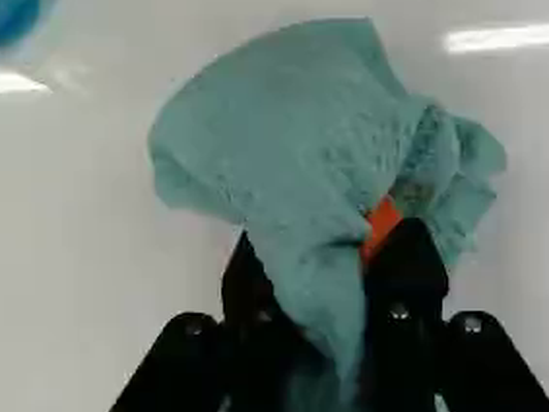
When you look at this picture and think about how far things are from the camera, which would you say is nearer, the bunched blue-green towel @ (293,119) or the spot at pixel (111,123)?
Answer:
The bunched blue-green towel @ (293,119), I think.
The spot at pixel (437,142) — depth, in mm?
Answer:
Depth: 133 millimetres.
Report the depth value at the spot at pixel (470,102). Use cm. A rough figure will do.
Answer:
Roughly 26 centimetres.
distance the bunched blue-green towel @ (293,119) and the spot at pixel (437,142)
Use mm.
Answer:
Estimated: 48 millimetres.
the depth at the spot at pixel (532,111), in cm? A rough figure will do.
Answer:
It's about 25 centimetres away.
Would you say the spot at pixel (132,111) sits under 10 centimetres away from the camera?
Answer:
Nope
